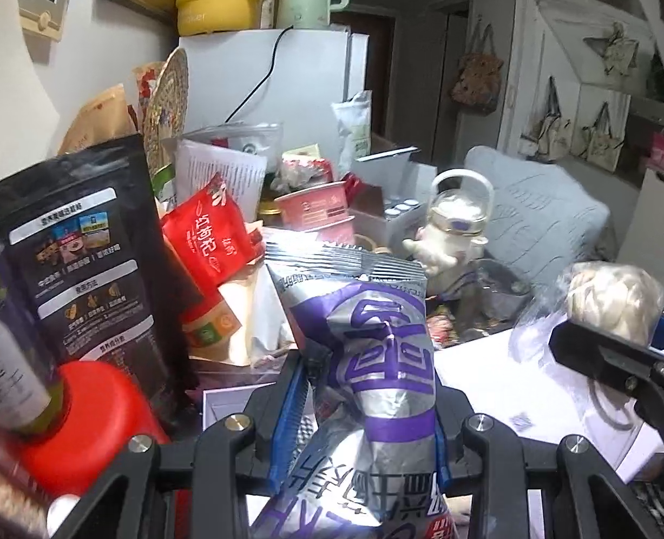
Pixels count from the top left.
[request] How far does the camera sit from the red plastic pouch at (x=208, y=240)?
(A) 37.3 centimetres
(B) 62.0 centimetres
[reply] (A) 37.3 centimetres
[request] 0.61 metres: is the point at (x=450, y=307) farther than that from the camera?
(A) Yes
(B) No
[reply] (B) No
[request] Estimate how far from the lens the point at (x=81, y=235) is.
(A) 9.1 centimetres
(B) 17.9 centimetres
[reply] (B) 17.9 centimetres
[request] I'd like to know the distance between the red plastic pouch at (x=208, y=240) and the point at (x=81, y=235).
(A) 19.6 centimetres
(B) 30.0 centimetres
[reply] (A) 19.6 centimetres
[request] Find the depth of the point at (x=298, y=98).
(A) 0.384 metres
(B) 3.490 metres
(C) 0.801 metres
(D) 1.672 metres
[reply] (C) 0.801 metres
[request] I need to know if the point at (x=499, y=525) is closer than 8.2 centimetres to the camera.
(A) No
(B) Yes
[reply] (B) Yes
